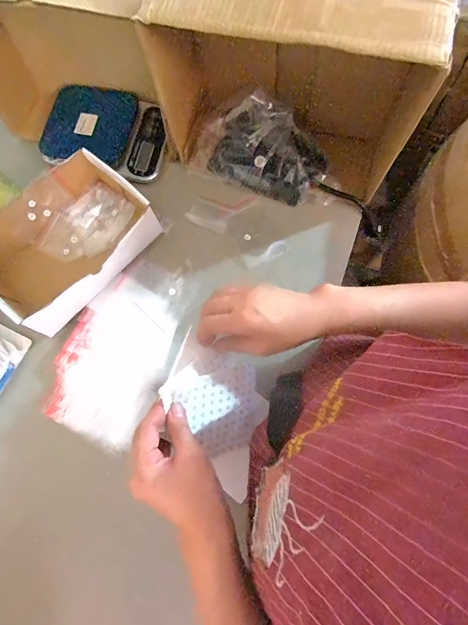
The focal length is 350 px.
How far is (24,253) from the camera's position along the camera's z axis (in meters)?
0.529

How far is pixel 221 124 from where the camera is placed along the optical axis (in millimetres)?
505

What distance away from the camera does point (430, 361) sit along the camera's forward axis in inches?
9.90

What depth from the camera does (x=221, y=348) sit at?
1.340 feet

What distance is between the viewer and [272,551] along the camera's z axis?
26.2cm

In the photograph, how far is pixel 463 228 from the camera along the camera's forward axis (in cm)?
51.3

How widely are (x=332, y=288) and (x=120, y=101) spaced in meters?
0.481

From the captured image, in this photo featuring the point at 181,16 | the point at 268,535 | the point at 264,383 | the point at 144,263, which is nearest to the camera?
the point at 268,535

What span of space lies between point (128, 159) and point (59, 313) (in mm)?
276

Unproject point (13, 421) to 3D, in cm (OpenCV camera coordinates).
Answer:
(-31.4, 15.6, 49.7)

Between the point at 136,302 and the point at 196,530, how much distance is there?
311mm

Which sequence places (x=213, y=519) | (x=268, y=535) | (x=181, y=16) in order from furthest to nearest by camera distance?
(x=181, y=16) → (x=213, y=519) → (x=268, y=535)

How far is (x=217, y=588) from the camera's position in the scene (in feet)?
0.973

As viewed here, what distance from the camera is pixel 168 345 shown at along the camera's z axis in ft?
1.641

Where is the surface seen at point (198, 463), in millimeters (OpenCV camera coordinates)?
(-34, 142, 328)

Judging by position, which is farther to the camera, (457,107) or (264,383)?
(457,107)

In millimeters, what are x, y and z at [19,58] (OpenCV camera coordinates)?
(-348, -410, 564)

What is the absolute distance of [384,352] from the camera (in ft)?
0.952

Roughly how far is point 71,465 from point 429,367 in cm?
47.6

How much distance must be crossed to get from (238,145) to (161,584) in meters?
0.601

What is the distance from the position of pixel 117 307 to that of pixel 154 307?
52 mm

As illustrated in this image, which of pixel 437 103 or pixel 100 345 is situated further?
pixel 437 103
